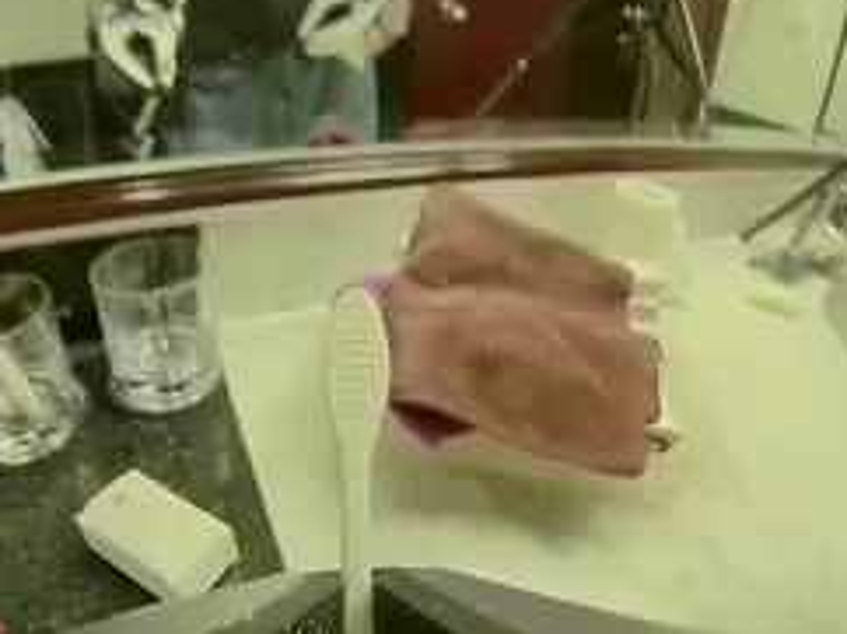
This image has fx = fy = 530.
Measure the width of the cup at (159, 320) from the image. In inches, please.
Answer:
2.6
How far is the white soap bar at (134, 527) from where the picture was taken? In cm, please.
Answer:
23.0
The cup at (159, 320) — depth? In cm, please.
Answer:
31.1
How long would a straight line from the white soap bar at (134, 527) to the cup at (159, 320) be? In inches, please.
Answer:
5.0
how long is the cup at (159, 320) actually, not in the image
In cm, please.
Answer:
11.9
